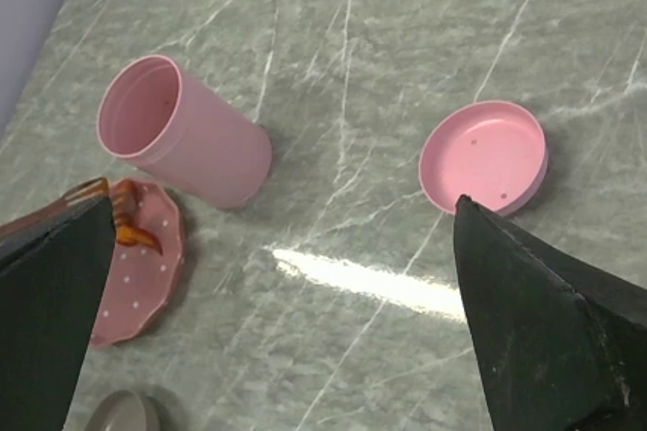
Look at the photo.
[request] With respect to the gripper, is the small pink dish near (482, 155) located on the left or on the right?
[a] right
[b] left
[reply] a
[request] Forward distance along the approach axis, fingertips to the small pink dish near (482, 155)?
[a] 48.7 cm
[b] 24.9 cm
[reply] b
